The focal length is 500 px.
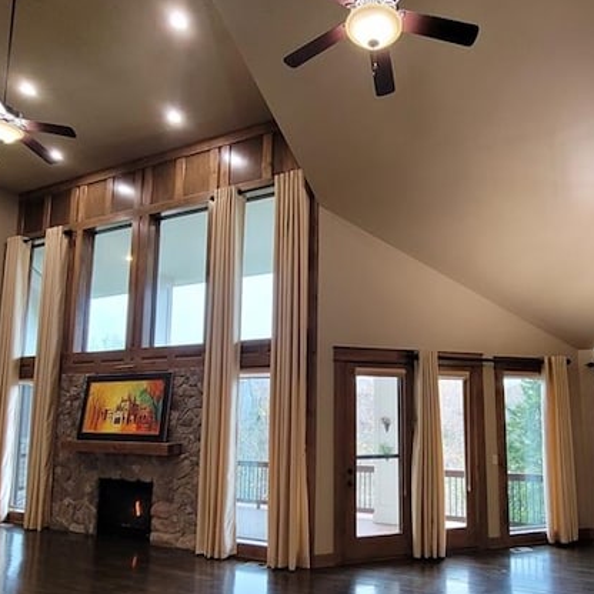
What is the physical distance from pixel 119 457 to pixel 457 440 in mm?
4555

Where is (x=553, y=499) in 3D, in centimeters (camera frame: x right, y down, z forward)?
(330, 260, 588)

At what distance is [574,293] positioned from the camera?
18.2 ft

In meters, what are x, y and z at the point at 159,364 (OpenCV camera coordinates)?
(-1.83, 0.94, 6.89)

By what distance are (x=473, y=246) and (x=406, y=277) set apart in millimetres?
894

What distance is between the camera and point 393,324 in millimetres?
5903

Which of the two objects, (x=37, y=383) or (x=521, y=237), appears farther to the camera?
(x=37, y=383)

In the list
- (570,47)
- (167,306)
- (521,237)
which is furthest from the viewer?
(167,306)

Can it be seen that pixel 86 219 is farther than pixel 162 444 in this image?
Yes

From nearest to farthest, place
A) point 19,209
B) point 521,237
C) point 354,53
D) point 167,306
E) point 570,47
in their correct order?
point 570,47
point 354,53
point 521,237
point 167,306
point 19,209

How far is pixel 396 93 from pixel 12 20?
3.69 metres

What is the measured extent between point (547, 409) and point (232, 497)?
4151 millimetres

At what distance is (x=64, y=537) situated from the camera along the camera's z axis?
6748 mm

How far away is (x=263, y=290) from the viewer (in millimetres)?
6368

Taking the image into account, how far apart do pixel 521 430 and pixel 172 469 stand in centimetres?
458

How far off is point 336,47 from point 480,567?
523 cm

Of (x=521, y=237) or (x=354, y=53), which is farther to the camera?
(x=521, y=237)

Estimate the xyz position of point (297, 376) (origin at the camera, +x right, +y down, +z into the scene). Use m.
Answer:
(0.02, 0.90, 5.53)

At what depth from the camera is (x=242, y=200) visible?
6746mm

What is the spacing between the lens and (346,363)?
18.7 ft

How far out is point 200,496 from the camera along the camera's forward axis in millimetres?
5889

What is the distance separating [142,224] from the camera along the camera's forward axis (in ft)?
24.8

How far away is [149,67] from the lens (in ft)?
18.8
